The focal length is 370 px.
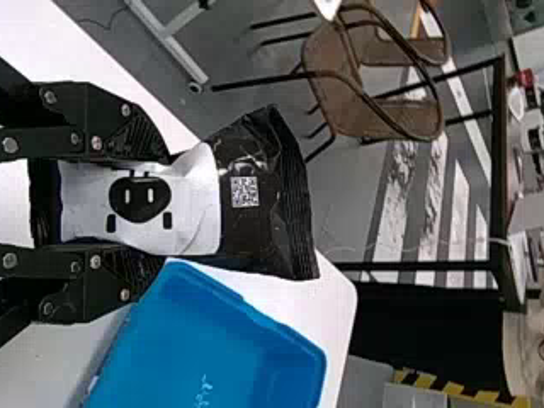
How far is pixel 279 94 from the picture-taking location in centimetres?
191.6

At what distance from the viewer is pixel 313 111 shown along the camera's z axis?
2095 millimetres

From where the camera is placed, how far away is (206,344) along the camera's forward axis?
1.619 feet

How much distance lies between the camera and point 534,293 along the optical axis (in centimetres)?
133.8

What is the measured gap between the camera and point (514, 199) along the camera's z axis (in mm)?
1325

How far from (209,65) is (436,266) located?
1.219m

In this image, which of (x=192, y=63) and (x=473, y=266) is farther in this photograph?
(x=192, y=63)

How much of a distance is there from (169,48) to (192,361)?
1229 mm

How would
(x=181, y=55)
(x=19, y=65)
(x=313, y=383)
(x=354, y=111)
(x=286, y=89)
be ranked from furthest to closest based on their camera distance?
(x=286, y=89) → (x=354, y=111) → (x=181, y=55) → (x=313, y=383) → (x=19, y=65)

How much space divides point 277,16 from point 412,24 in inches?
96.18

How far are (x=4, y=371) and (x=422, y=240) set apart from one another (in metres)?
3.249

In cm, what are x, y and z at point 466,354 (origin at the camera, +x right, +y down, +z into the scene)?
(75.0, 58.1, 137.8)

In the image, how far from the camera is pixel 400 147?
3.066 metres

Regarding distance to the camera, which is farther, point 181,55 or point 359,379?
point 359,379

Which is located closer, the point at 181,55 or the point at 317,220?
the point at 181,55

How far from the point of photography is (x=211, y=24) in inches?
63.85

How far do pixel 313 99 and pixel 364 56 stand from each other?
420 millimetres

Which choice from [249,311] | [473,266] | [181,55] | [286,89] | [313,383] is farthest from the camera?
[286,89]

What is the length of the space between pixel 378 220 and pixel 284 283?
6.892 ft

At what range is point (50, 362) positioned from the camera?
1.179 ft

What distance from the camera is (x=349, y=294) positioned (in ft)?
2.521

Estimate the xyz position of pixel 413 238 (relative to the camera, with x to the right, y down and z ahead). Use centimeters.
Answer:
(119.1, 29.2, 303.4)

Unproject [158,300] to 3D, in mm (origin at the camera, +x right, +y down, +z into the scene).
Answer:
(-136, 116, 449)
